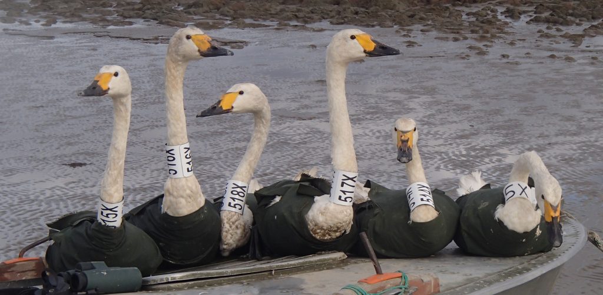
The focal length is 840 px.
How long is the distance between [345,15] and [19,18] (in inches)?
374

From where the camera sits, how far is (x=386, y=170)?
28.2ft

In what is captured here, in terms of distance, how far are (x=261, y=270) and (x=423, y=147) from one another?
5.05m

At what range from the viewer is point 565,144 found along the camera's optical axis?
959 centimetres

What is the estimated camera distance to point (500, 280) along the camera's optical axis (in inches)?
190

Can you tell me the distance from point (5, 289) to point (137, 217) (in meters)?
1.08

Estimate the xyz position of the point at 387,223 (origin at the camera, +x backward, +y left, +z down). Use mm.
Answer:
(-5211, -534, 472)

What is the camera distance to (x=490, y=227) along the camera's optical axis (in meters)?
5.19

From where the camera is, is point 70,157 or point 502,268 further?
point 70,157

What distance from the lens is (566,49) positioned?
55.5 feet

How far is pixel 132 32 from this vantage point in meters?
20.7

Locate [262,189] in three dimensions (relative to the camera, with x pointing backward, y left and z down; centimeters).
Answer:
(-552, 26, 28)

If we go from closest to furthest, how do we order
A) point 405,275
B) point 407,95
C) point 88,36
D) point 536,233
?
point 405,275
point 536,233
point 407,95
point 88,36

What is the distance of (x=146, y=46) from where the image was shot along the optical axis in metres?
17.9

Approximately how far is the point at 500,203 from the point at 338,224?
3.40 ft

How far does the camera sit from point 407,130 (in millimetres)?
5391

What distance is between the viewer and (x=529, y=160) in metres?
5.28

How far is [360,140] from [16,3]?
21373mm

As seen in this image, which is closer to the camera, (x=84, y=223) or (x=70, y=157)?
(x=84, y=223)

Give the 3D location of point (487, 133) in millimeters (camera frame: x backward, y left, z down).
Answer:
(-10188, -2257, -175)

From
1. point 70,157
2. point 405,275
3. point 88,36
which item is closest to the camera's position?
point 405,275

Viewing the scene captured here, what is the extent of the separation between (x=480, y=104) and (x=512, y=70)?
2.94 meters

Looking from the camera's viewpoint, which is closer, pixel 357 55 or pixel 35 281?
pixel 35 281
